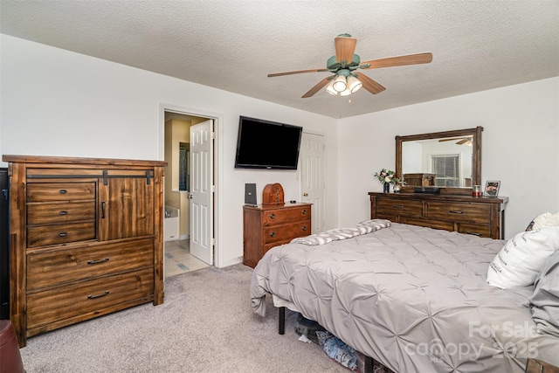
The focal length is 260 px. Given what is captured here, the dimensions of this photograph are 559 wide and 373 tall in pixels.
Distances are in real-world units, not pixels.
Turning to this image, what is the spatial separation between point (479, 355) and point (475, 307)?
193mm

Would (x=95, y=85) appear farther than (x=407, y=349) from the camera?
Yes

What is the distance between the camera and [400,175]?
454cm

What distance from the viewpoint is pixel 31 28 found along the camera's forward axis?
7.13 feet

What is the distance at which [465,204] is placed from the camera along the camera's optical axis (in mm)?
3508

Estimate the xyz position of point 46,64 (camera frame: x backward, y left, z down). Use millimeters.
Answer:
(-2473, 2194, -1153)

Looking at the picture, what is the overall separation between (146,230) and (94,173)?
0.68 meters

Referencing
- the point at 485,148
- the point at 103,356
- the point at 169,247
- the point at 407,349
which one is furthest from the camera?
the point at 169,247

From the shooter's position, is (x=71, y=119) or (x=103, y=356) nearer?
(x=103, y=356)

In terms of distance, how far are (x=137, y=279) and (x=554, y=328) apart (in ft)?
9.43

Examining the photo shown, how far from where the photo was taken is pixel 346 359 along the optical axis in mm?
1775

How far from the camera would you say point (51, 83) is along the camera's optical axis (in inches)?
98.3

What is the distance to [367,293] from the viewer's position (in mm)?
1472

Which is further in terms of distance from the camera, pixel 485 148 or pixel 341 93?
pixel 485 148

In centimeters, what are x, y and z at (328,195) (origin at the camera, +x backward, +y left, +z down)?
(-534, -100, 18)

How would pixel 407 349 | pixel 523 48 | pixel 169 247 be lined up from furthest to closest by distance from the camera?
pixel 169 247, pixel 523 48, pixel 407 349

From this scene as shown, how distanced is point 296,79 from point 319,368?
295 cm

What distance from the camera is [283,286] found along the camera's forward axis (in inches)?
78.0

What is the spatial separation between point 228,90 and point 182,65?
92 centimetres

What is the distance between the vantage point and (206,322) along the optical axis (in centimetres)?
234

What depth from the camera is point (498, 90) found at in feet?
11.8

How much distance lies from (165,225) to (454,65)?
5.06 metres

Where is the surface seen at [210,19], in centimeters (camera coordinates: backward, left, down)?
(-202, 53, -129)
